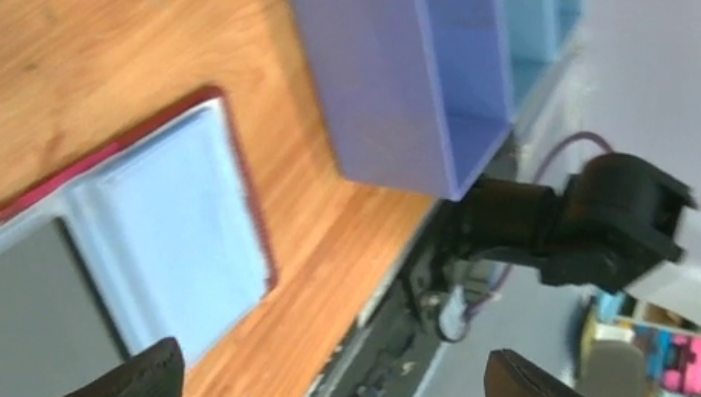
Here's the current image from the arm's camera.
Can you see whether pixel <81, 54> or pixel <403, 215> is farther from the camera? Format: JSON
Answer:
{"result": "pixel <403, 215>"}
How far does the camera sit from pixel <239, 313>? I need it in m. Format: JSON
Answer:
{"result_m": 0.300}
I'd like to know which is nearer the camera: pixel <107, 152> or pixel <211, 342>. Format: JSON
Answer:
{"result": "pixel <107, 152>"}
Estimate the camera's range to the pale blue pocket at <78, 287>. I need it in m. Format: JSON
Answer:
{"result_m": 0.229}
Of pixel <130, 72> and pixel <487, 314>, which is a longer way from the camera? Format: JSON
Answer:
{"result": "pixel <487, 314>"}
